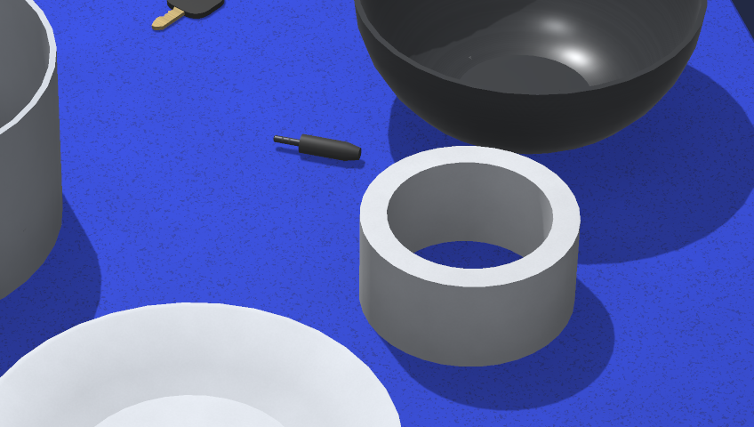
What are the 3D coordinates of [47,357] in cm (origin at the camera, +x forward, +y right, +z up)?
(131.0, -14.6, -6.4)

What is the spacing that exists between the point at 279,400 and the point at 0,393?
0.123m

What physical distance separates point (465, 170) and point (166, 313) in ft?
0.519

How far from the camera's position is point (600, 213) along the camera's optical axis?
142.4 cm

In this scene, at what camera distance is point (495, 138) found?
1.411 m

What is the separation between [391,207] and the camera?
4.468ft

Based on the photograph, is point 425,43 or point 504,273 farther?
point 425,43

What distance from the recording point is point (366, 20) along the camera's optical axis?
4.666ft

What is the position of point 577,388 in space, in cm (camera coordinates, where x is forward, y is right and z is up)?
(132.9, 9.0, -7.9)

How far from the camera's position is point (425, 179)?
1.376 m

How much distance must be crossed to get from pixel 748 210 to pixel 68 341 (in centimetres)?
34.1

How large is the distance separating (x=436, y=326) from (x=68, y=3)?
336 mm

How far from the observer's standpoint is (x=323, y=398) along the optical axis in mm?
1304

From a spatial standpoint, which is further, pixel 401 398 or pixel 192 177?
pixel 192 177

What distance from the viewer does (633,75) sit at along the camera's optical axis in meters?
1.391

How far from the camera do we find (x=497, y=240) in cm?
140.3

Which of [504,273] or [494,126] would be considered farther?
[494,126]
